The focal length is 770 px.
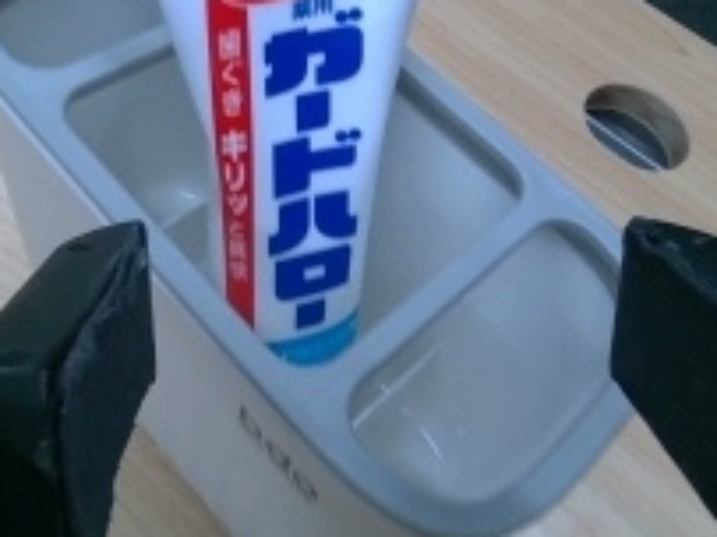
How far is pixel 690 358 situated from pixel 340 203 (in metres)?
0.081

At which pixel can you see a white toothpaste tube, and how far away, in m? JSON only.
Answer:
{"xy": [298, 146], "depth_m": 0.143}

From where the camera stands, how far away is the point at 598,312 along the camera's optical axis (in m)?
0.160

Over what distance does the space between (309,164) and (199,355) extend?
41 millimetres

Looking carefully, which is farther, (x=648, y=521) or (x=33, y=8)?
(x=648, y=521)

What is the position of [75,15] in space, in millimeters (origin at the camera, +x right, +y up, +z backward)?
(-65, 58, -168)

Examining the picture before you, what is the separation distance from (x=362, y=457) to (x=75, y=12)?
0.389 ft

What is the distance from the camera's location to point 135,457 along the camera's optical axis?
0.731ft

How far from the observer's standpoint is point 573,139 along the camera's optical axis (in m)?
0.334

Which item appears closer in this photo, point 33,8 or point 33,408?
point 33,408

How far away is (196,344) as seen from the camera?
5.34 inches

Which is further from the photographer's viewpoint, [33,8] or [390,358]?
[33,8]

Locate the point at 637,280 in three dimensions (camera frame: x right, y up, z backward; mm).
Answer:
(33, -1, -94)

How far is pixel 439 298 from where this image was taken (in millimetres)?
140

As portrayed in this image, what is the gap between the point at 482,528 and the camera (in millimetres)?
121

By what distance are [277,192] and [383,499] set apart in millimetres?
60

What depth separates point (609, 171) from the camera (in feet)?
1.080

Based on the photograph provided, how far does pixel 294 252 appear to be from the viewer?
155 millimetres
